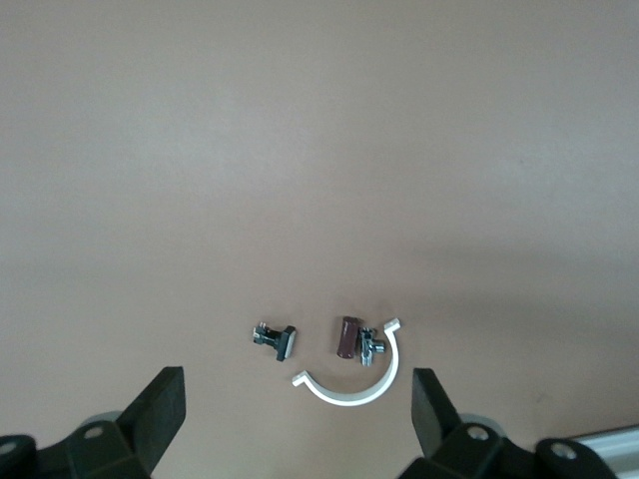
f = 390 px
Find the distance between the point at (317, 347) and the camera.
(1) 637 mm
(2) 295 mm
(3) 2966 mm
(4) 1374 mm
(1) 637 mm

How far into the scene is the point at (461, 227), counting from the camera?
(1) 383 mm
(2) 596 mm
(2) 596 mm

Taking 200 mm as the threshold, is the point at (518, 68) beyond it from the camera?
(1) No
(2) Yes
(2) Yes

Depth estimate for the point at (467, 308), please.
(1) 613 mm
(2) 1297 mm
(1) 613 mm

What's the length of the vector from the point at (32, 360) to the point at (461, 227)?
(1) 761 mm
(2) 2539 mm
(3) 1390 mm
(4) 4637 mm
(1) 761 mm

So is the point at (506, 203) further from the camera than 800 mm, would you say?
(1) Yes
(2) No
(2) No

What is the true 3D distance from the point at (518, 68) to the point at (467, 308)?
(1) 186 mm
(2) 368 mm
(2) 368 mm

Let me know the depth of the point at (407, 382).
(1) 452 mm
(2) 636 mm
(2) 636 mm

